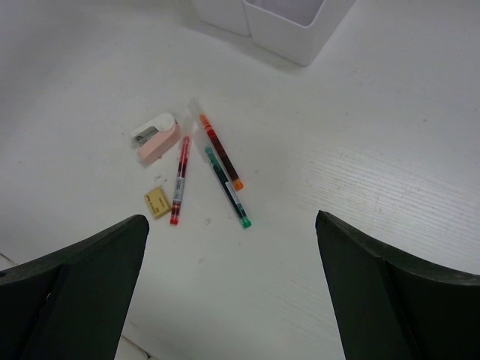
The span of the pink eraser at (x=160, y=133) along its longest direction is 6 cm.
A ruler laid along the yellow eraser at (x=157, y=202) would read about 3 cm.
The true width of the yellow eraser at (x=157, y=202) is 2 cm.
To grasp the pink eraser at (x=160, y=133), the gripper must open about 4 cm.
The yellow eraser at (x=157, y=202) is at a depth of 36 cm.
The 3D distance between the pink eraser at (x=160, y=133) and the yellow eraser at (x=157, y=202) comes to 9 cm.
